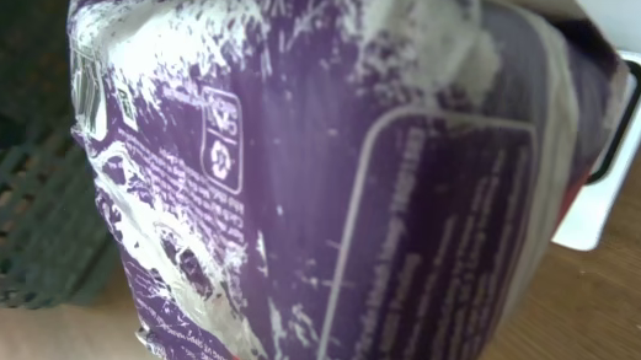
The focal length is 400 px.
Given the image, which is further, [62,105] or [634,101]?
[62,105]

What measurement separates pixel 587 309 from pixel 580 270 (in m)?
0.03

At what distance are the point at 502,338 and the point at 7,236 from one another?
49.0 cm

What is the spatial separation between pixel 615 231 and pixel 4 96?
1.783 ft

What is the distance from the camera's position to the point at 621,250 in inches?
10.90

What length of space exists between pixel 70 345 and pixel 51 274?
106 mm

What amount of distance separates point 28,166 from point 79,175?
0.05 m

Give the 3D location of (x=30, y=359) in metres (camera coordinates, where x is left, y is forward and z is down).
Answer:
(0.388, 0.538, 0.241)

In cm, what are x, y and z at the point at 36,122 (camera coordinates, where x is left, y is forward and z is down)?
(29.0, 41.9, -5.9)

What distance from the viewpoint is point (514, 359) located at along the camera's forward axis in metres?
0.28

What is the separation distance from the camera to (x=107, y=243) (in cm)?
52.1

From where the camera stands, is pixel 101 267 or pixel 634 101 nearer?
pixel 634 101

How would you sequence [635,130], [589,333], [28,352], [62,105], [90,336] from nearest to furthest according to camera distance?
1. [635,130]
2. [589,333]
3. [62,105]
4. [90,336]
5. [28,352]

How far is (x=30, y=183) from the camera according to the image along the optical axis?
1.410 feet

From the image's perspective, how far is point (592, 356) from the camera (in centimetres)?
25.6

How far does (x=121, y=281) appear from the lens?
52.3 cm

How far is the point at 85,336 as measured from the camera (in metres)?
0.51

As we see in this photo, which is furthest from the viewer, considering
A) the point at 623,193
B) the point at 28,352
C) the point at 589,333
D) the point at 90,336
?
the point at 28,352

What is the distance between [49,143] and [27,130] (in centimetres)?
2.3

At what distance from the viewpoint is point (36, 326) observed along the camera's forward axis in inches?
22.26

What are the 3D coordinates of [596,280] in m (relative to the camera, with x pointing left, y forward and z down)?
(-0.199, 0.275, 0.073)

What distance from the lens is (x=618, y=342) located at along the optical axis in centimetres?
25.3
